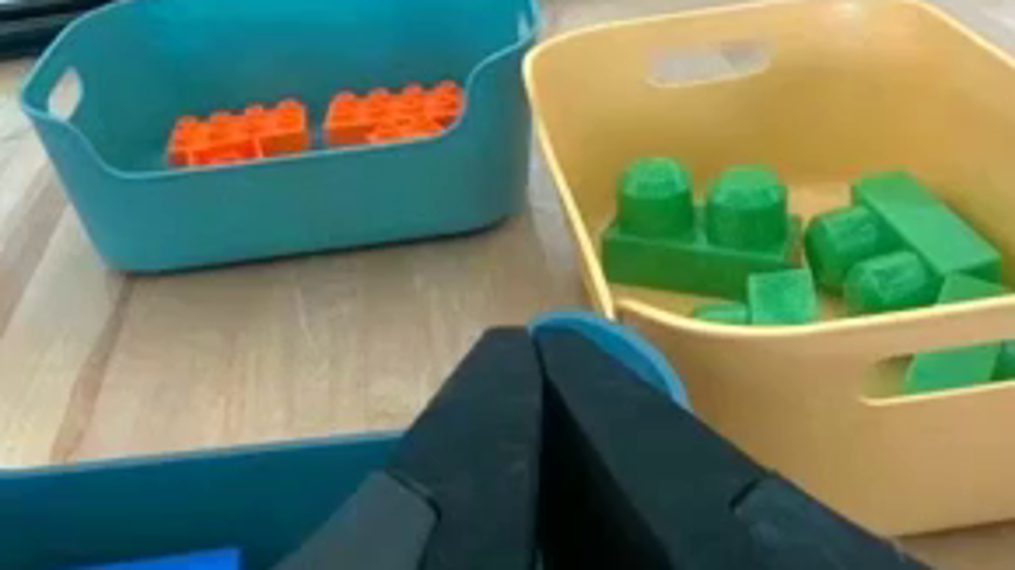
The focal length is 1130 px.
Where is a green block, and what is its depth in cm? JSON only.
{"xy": [890, 194], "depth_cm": 36.1}
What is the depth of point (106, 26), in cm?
50.8
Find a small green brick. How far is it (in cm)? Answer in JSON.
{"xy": [890, 281], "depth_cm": 33.2}
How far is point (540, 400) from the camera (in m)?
0.087
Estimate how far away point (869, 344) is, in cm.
23.3
